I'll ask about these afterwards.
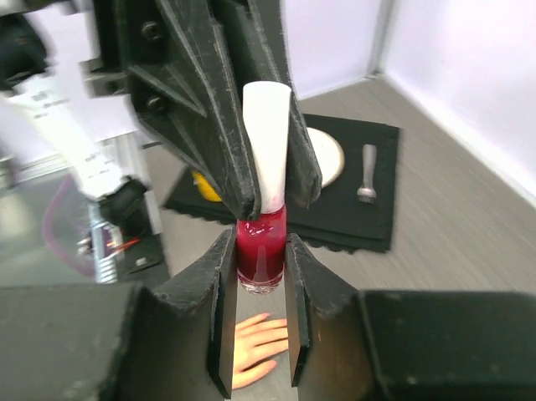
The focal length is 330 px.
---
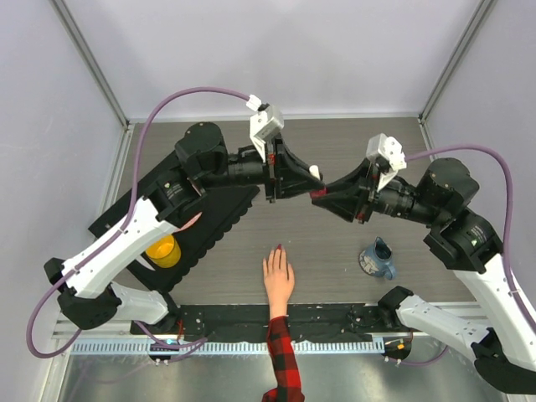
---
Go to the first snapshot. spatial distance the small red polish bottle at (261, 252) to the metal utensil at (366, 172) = 63.0 centimetres.
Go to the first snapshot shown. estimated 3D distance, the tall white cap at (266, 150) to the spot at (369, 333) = 7.7 centimetres.
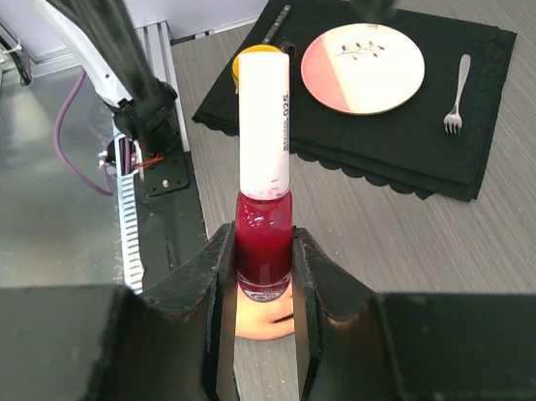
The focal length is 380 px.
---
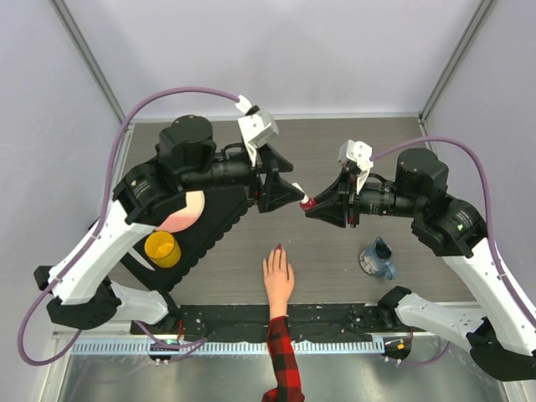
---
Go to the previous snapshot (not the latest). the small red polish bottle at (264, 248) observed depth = 12.4 centimetres.
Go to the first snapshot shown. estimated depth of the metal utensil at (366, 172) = 71.1 centimetres.
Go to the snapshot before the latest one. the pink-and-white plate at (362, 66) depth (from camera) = 65.0 centimetres.
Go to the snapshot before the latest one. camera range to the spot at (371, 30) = 68.1 centimetres.
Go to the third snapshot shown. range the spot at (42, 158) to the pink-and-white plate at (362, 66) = 58.3 centimetres.
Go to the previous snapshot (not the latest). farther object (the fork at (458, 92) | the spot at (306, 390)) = The fork at (458, 92).
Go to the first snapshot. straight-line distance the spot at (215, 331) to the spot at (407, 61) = 98.1 centimetres.
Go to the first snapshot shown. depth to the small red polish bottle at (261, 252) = 12.4 centimetres.
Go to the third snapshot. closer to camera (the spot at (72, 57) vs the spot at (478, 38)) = The spot at (478, 38).
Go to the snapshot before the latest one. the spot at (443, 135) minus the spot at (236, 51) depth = -14.1 centimetres.
